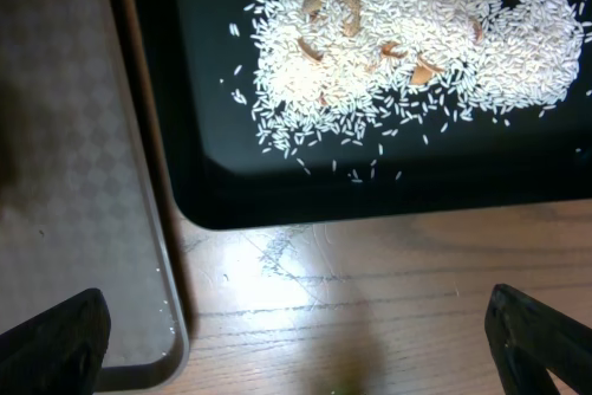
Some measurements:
The black tray at (x=589, y=153) lies ahead of the gripper tips, along the gripper axis, by 154 mm.
In this image, the black tray at (x=589, y=153) sits on the gripper's right.
